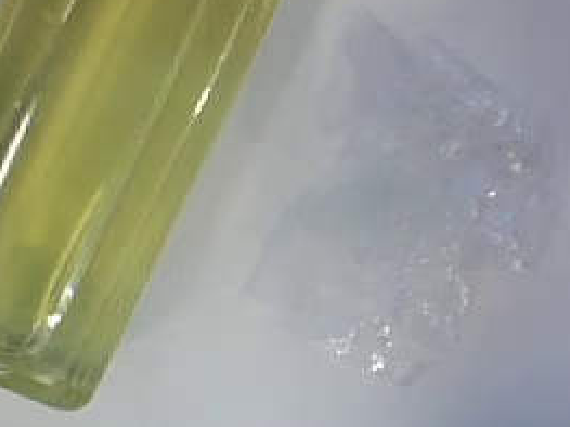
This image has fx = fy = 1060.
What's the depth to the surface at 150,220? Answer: The depth is 25.1 cm.
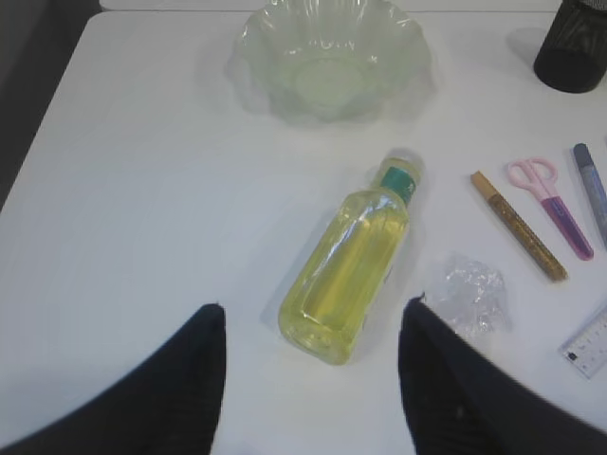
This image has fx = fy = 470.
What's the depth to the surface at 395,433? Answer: The depth is 34.0 cm.
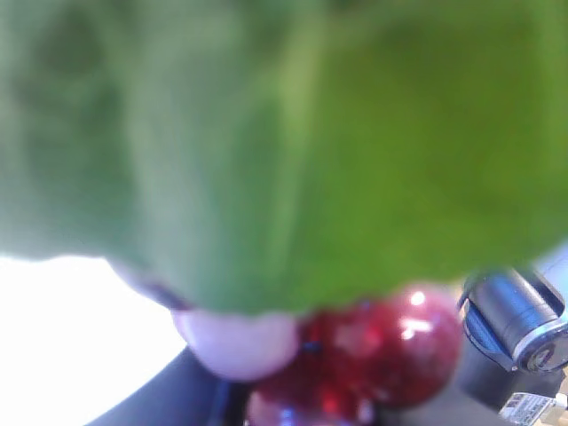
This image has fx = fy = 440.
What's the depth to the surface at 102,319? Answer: The depth is 46.4 cm.
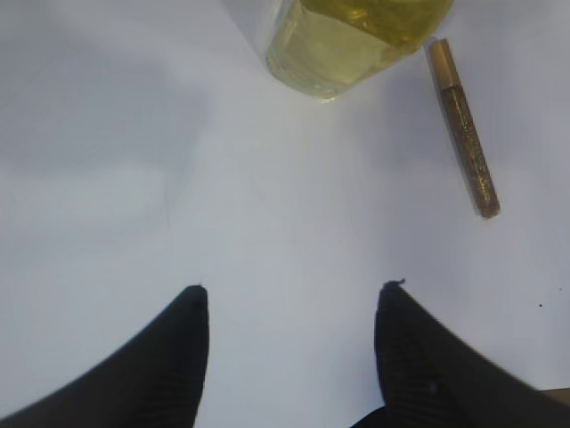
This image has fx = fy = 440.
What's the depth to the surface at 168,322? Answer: The depth is 9.5 cm.
